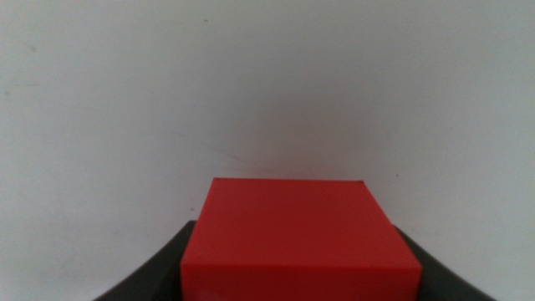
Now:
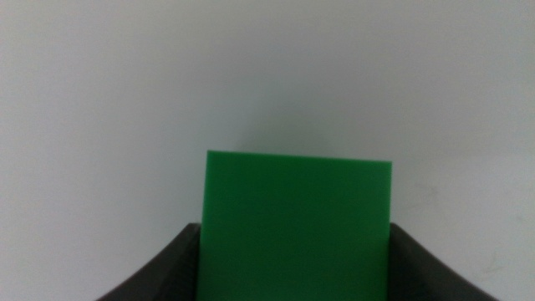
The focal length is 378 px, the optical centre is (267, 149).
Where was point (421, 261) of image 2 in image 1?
on the gripper
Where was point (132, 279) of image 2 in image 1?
on the gripper
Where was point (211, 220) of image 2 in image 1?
moved
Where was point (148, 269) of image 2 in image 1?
on the gripper
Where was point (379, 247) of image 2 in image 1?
on the gripper
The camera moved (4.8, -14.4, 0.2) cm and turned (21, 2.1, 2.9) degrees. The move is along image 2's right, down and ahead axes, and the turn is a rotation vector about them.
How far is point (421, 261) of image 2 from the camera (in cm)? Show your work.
Same point in image 1: it moves with the camera, so can't triangulate
Estimated depth ≈ 9.2 cm
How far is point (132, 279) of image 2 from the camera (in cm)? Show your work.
Same point in image 1: it moves with the camera, so can't triangulate
Estimated depth ≈ 8.1 cm
